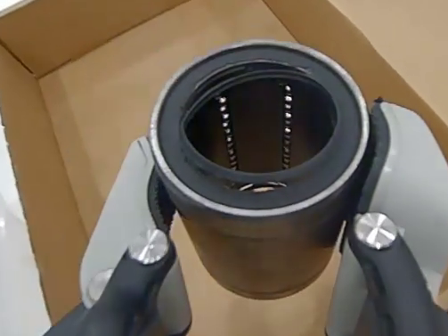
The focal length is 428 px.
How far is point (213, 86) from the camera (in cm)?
11.7
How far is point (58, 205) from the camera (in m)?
0.27
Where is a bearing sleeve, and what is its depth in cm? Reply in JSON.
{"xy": [256, 218], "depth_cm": 9.4}
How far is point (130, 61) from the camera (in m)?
0.36
